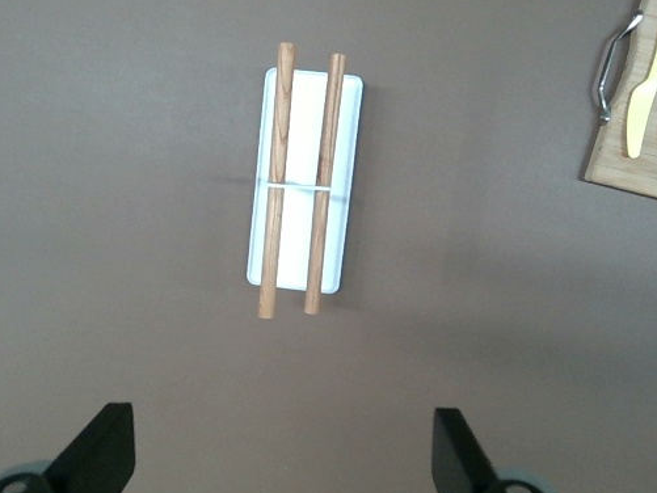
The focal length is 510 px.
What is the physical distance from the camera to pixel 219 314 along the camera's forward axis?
0.59m

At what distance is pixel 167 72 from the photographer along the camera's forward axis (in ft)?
1.82

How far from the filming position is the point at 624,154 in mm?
542

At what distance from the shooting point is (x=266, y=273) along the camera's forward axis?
460 mm

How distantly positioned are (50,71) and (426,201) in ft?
1.46

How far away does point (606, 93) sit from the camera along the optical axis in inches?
21.45

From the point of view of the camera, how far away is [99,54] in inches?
21.73

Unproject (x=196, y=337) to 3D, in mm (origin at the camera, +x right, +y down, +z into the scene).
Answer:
(-156, 107, 596)

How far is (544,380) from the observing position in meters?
0.59

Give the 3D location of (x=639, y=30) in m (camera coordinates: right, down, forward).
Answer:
(0.321, -0.223, 0.527)

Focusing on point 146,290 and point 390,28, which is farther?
point 146,290

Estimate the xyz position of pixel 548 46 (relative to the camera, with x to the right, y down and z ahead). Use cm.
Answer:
(23.4, -21.3, 54.2)

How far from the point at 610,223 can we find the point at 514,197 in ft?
0.36

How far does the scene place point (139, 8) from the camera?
54.4 cm

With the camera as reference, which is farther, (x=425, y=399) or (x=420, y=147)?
(x=425, y=399)

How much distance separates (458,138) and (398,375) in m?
0.28

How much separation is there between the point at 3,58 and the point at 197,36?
0.22m

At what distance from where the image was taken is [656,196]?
1.808 feet

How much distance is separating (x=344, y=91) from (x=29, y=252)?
40.9 centimetres

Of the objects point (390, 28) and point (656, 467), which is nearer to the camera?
point (390, 28)

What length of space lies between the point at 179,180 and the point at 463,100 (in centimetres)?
32.7
